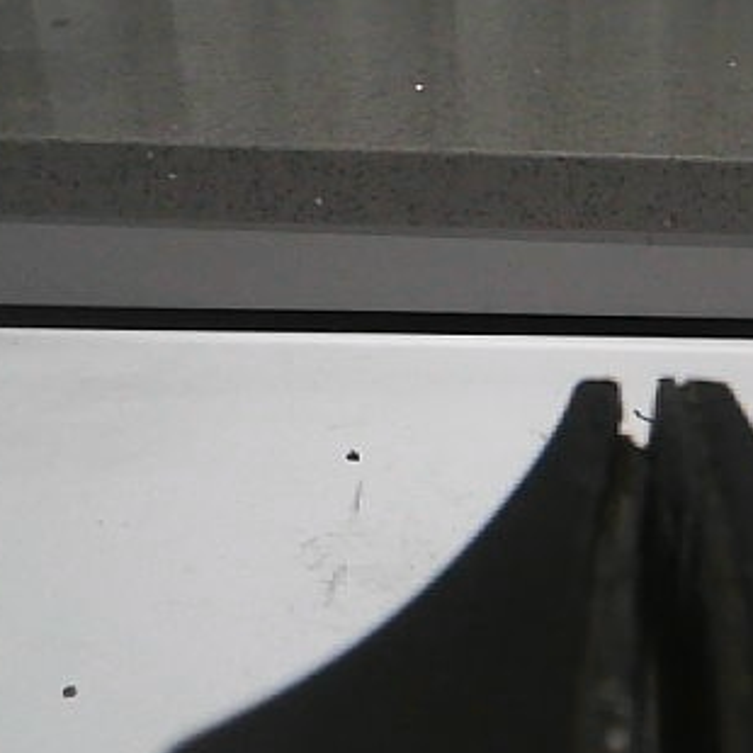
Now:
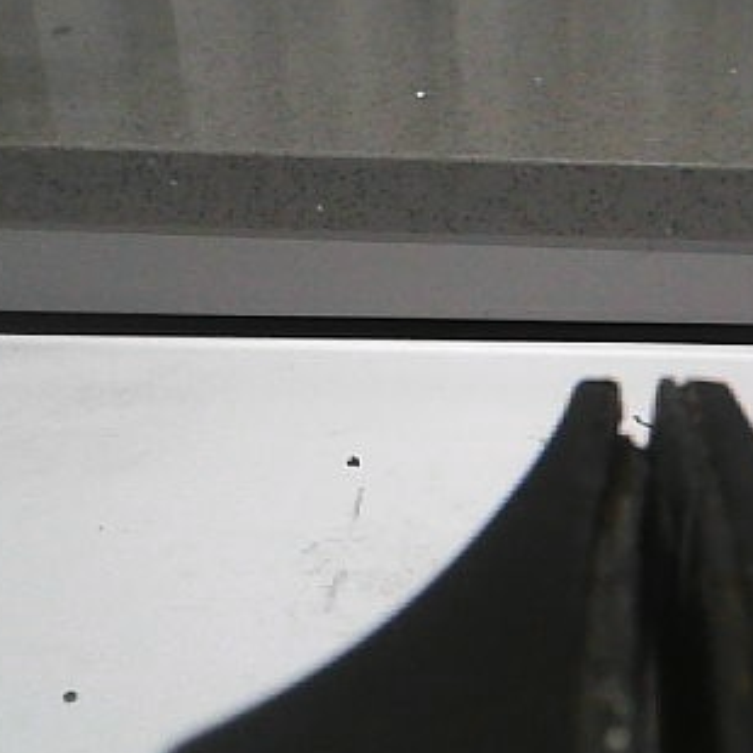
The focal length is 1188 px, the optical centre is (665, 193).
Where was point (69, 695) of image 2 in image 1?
[68, 691]
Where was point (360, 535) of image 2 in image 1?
[359, 529]
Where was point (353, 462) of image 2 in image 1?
[352, 456]
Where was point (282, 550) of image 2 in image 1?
[281, 544]
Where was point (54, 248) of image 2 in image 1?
[53, 242]
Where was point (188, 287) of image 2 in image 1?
[186, 281]
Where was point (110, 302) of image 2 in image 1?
[109, 296]
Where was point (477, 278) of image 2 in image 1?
[476, 271]
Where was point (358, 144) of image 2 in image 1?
[357, 138]
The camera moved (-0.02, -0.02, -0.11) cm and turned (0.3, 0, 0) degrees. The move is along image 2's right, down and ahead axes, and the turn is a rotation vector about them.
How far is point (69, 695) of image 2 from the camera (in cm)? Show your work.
In image 1: (68, 691)
Lens distortion: small
Without the rotation = (68, 691) rotated by (-0.3, 0, 0) degrees = (67, 698)
Shift in y = 698 - 695 = 3 px, too small to triangulate
Estimated depth ~ 36.3 cm
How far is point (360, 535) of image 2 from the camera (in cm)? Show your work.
In image 1: (359, 529)
Lens distortion: small
Without the rotation = (359, 529) rotated by (-0.3, 0, 0) degrees = (359, 536)
Shift in x = 359 - 360 = -1 px, too small to triangulate
Estimated depth ~ 44.0 cm
